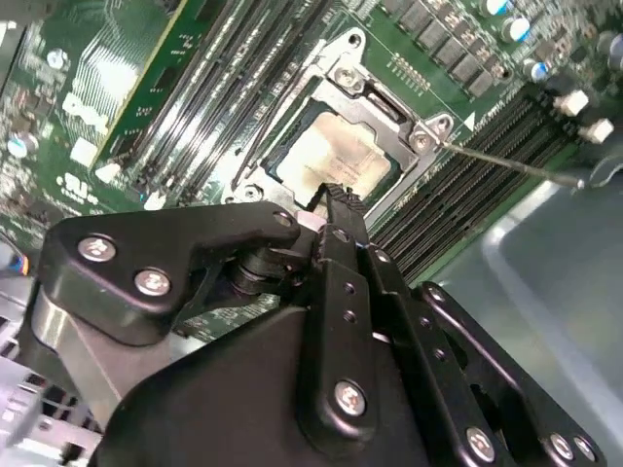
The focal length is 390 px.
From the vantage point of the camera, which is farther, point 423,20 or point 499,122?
point 499,122

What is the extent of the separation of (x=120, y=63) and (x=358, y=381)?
0.163 metres

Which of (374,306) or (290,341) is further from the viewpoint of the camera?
(374,306)

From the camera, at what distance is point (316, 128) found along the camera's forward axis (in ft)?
0.564

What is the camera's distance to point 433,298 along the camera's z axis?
11.6 cm

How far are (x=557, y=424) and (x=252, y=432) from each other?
0.231 feet

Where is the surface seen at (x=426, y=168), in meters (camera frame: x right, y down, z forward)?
(0.058, -0.031, 0.189)

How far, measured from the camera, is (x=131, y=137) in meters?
0.162

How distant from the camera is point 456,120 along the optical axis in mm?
179

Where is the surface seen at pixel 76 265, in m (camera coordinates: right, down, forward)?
(-0.038, 0.005, 0.063)

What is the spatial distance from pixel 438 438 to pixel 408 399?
1.2 centimetres

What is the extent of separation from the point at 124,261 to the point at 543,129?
187mm

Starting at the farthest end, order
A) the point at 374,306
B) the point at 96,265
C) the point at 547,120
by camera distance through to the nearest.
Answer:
the point at 547,120
the point at 374,306
the point at 96,265

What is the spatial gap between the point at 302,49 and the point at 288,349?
0.131 m

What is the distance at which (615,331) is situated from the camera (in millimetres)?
137

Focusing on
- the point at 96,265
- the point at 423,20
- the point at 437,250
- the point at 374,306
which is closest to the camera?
the point at 96,265

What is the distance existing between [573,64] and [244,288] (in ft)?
0.562

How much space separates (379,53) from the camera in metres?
0.163

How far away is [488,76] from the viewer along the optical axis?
0.536 feet

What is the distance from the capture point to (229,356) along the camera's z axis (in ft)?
0.219

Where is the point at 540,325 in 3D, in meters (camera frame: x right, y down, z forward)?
(0.096, 0.039, 0.160)

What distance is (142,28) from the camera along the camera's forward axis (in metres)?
0.156

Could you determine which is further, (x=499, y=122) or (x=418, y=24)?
(x=499, y=122)
